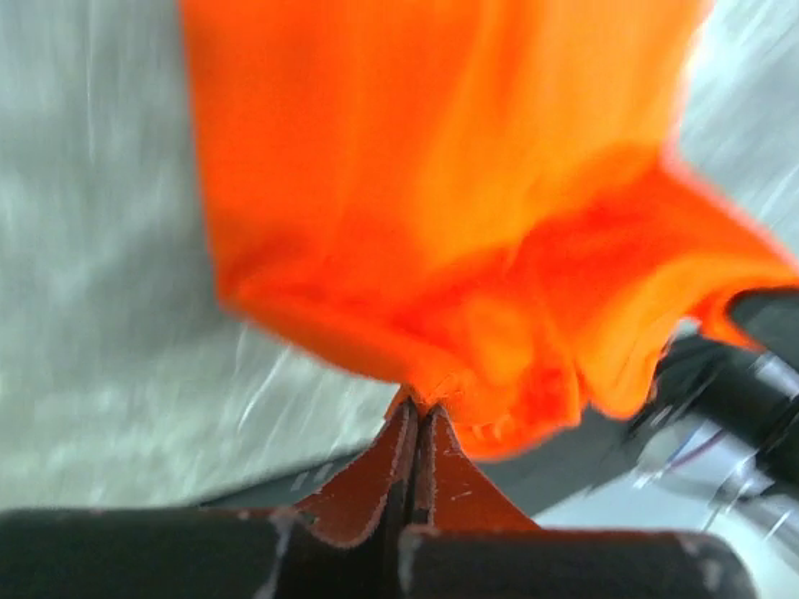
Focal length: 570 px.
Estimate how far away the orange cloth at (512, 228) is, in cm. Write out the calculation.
Physical span ≈ 18.5 cm
Edge pixels: (209, 228), (752, 228)
Span in the image = 752 − 209 = 543 px
Distance = focal length × physical span / span in the image = 570 × 18.5 / 543 = 19.4 cm
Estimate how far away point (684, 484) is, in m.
0.604
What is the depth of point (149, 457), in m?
0.188
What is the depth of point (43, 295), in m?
0.144
